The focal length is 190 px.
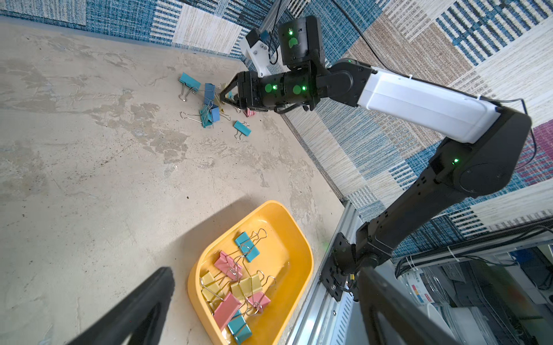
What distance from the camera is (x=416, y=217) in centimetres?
39.8

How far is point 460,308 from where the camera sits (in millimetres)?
662

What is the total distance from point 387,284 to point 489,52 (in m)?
0.715

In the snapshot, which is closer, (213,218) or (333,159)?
(213,218)

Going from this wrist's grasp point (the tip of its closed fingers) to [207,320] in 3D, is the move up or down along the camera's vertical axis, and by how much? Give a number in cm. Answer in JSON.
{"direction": "down", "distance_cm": 13.4}

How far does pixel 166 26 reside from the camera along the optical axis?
53.9 cm

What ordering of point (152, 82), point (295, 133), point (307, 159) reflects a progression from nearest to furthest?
point (152, 82), point (307, 159), point (295, 133)

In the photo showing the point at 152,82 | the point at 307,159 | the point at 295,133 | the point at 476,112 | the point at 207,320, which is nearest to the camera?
the point at 207,320

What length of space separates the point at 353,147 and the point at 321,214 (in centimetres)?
27.8

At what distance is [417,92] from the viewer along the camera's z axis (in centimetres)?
29.9

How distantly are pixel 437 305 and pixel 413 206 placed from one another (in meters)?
0.526

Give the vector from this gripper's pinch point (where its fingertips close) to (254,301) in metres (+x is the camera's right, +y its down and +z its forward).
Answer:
(-0.022, 0.169, 0.241)

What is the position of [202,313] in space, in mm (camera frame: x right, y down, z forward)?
(-88, 185, 261)

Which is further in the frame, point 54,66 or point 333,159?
point 333,159

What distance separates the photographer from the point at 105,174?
0.304 m

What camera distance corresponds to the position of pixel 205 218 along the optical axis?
0.374 m

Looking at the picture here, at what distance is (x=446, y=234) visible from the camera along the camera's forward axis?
64.4 cm

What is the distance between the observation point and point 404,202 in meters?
0.414

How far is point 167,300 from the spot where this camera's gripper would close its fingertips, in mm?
47

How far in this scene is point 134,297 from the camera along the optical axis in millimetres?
72

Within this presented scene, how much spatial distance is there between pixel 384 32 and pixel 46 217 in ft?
2.763

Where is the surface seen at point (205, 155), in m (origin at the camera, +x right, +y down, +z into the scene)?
(-0.143, -0.024, 0.446)

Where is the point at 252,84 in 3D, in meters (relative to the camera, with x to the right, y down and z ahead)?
(-0.029, -0.149, 0.373)

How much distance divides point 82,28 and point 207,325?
1.978ft

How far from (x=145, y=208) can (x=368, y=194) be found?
730mm

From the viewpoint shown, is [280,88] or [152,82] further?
[152,82]

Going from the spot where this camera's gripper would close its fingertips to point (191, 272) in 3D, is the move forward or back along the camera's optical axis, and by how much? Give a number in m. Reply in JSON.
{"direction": "forward", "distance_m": 0.184}
